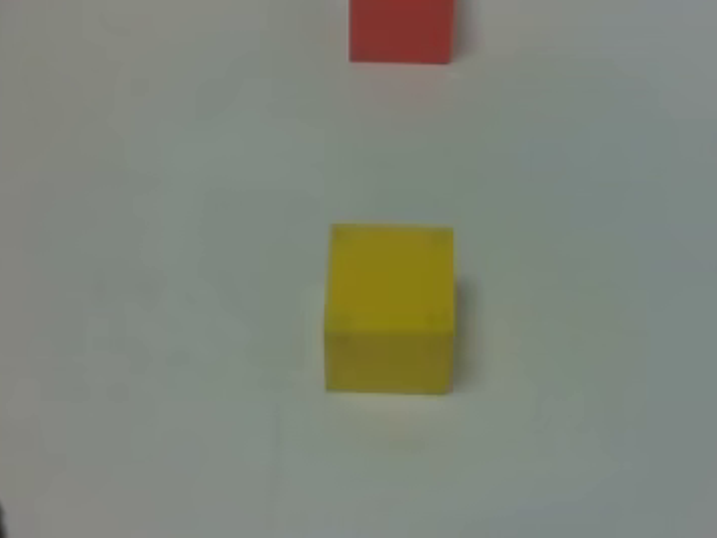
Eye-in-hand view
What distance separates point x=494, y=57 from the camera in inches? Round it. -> 19 in
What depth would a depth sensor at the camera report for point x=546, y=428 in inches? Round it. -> 15 in
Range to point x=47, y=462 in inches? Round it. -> 15 in
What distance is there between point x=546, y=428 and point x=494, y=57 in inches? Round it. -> 7 in
